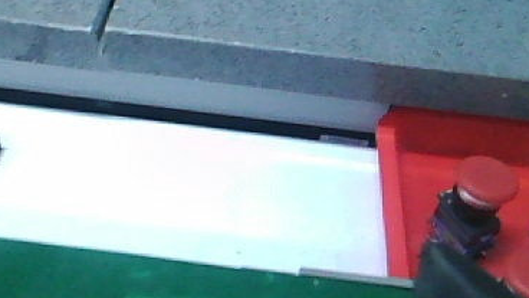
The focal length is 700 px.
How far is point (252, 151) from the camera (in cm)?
54.6
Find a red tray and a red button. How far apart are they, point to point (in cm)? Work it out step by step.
Red tray: at (421, 141), depth ≈ 54.1 cm
Red button: at (489, 183), depth ≈ 43.1 cm
Offset in the image plane ≈ 2.2 cm
Depth offset = 54.1 - 43.1 = 11.0 cm
Total distance = sqrt(offset in the image plane^2 + depth offset^2) = sqrt(2.2^2 + 11.0^2) = 11.2 cm
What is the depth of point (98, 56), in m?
0.52
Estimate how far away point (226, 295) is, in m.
0.38
